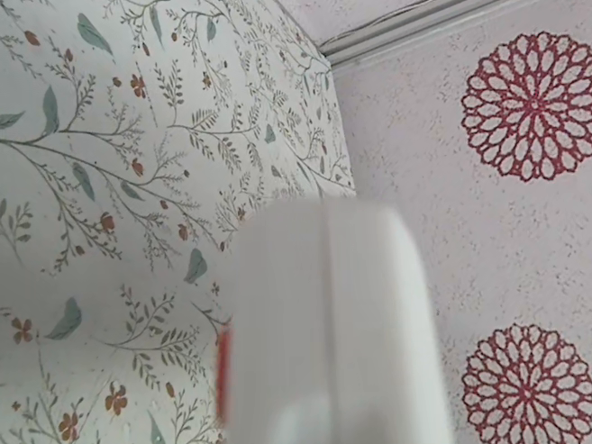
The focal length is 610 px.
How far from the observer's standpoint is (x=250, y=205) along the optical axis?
54.6 centimetres

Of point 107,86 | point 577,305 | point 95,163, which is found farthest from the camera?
point 577,305

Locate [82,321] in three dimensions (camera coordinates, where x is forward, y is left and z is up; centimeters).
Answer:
(32.8, 11.1, -4.8)

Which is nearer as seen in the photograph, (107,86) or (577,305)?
(107,86)

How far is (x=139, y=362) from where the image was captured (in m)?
0.361

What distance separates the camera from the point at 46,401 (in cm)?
29.5

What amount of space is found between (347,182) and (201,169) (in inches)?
15.38

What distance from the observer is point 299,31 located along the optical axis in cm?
81.5

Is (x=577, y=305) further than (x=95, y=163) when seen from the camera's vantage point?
Yes

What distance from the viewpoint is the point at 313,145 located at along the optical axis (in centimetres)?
74.6

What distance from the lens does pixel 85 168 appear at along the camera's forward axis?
35.8 cm

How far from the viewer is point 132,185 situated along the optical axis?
39.5 centimetres

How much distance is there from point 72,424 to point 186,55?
0.976 ft

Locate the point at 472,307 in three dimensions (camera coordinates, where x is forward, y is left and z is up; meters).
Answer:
(0.848, -0.249, -0.112)

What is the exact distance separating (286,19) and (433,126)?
0.280 metres

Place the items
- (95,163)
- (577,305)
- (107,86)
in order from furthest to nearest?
1. (577,305)
2. (107,86)
3. (95,163)

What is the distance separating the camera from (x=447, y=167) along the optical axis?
892 millimetres

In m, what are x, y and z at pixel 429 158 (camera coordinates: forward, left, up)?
(0.906, -0.201, 0.091)

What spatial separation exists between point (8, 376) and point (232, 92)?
1.133ft

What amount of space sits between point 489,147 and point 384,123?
16.9 cm

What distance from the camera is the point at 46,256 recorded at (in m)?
0.316

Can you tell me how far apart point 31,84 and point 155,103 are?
115 millimetres
